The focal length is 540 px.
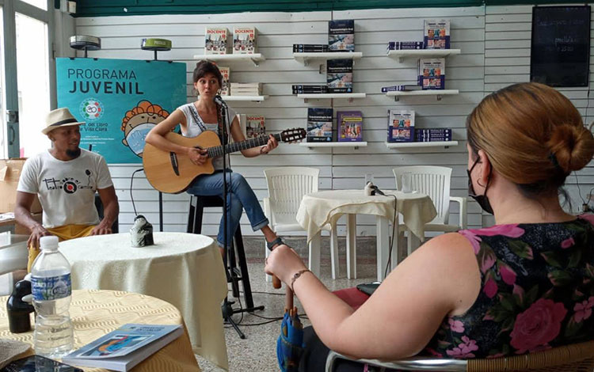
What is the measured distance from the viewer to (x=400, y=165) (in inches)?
219

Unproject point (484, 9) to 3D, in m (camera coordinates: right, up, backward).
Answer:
(1.86, 1.76, -5.35)

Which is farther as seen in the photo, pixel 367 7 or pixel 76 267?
pixel 367 7

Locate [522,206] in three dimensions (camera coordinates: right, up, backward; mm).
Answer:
(451, -40, -1078)

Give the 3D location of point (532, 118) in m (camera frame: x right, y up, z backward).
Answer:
(0.44, 0.13, -1.00)

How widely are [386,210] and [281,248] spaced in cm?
273

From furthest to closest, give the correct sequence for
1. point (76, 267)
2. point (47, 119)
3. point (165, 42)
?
1. point (165, 42)
2. point (47, 119)
3. point (76, 267)

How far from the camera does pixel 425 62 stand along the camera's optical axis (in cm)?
534

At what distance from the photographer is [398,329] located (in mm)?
1009

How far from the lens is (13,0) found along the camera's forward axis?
4.86 m

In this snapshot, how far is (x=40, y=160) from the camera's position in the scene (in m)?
3.46

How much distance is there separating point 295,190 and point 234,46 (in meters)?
1.60

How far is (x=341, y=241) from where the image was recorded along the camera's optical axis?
559 cm

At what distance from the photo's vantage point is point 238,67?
5590 millimetres

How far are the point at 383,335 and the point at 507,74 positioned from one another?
497 cm

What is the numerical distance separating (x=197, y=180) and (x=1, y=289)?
56.5 inches

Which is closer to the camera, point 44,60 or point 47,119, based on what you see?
point 47,119

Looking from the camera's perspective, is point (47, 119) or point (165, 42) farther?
point (165, 42)

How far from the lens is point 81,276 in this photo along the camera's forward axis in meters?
2.24

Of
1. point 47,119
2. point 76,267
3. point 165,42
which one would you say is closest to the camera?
point 76,267

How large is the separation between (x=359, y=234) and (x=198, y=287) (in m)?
3.33

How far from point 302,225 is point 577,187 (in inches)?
116

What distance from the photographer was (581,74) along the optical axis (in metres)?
5.29
